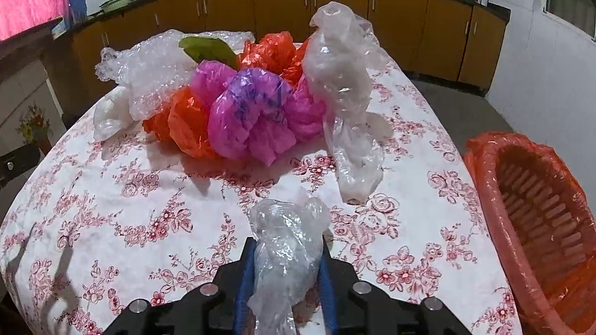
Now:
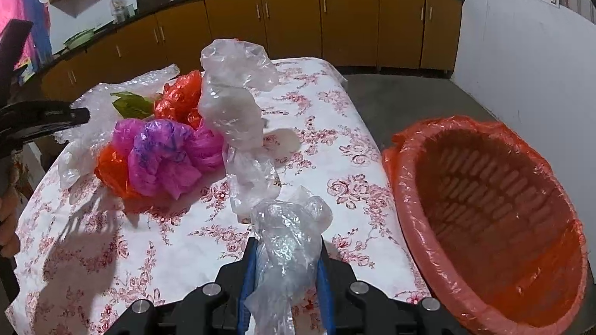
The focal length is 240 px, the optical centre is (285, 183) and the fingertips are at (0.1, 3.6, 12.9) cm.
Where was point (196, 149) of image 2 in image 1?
[294, 113]
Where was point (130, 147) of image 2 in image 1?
[215, 94]
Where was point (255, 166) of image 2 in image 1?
[365, 143]
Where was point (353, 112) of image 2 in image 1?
[431, 111]
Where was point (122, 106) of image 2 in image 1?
[195, 55]
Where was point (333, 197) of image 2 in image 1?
[434, 189]
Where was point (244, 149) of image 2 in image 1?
[353, 122]
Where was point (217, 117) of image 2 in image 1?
[329, 82]
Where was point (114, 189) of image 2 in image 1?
[183, 143]
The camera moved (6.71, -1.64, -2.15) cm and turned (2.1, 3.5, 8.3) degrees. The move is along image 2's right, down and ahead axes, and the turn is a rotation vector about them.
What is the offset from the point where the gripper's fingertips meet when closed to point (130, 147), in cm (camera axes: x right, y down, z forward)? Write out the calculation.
Same point in image 1: (215, 94)
Lens distortion: too large to triangulate
Estimated depth ≈ 17.0 cm
Right of the camera ≈ -13.2 cm
Down from the camera ≈ -3.1 cm
From the fingertips = (right, down, depth) − fingertips = (-13.2, -3.1, 17.0) − (0.1, 3.6, 12.9) = (-13.3, -6.7, 4.1) cm
Is that point where the fingertips would close? no
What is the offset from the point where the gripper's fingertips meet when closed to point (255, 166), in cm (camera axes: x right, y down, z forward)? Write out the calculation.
Same point in image 1: (365, 143)
Lens distortion: small
With the camera's turn undone = (365, 143) rotated by (-2.1, -3.5, -8.3) degrees = (343, 143)
Shift in x = 343 − 255 = 88 px
Pixels from centre = 343 − 285 = 58 px
Depth = (focal length × move right − pixels from centre × move ahead) ÷ shift = (240 × 6.71 − 58 × (-2.15)) ÷ 88 = (1610.4 − (-124.7)) ÷ 88 = 1735.1 ÷ 88 = 19.7 cm
Right of the camera = (x − centre x) × depth ÷ focal length = (255 − 285) × 19.7 ÷ 240 = -2.5 cm
Down from the camera = (y − centre y) × depth ÷ focal length = (166 − 183) × 19.7 ÷ 240 = -1.4 cm
From the fingertips = (right, down, depth) − fingertips = (-2.5, -1.4, 19.7) − (0.1, 3.6, 12.9) = (-2.6, -5.0, 6.8) cm
Is that point where the fingertips would close? no
